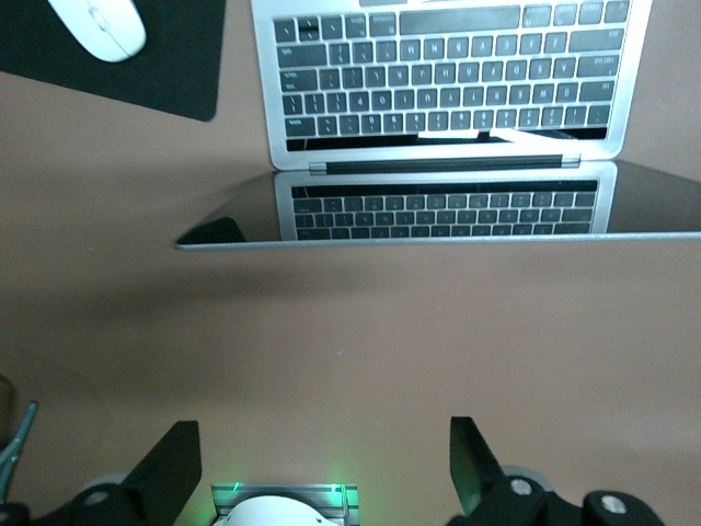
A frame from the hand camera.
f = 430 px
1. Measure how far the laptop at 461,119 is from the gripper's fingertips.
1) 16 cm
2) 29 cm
2
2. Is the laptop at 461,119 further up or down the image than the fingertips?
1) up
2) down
1
